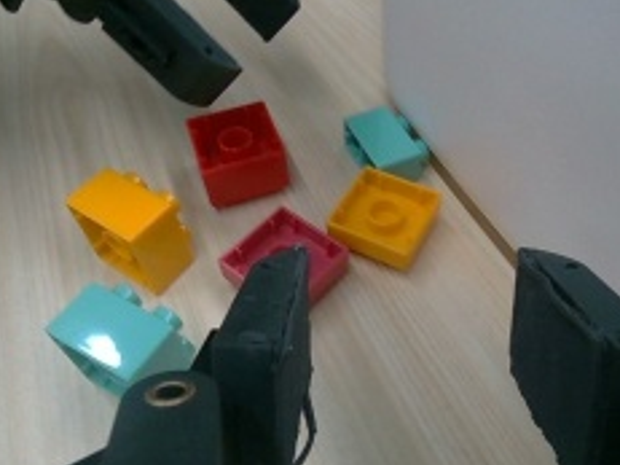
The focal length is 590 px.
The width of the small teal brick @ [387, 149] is 3 cm.
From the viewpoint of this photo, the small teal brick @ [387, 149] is 23 cm away.
